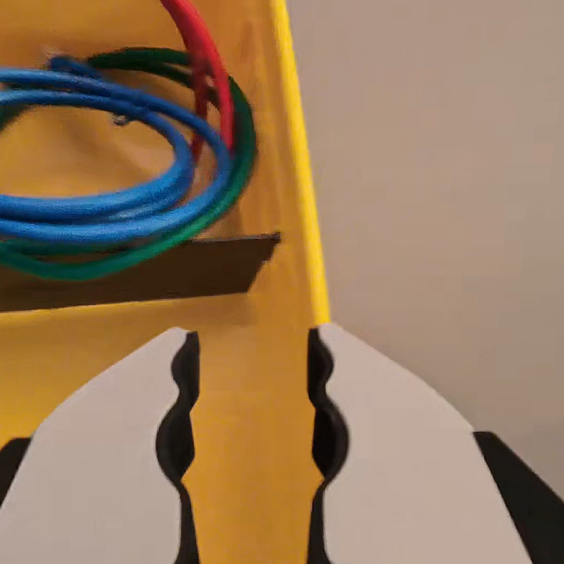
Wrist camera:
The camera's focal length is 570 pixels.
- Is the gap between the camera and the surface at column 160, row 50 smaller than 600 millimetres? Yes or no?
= Yes.
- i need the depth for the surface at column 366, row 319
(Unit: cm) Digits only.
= 29.3
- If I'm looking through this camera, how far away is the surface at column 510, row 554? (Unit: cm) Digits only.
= 7.1
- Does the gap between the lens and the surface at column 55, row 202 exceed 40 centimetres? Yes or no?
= No.
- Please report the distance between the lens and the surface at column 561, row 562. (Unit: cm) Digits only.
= 7.0
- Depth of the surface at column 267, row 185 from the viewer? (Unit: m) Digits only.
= 0.236
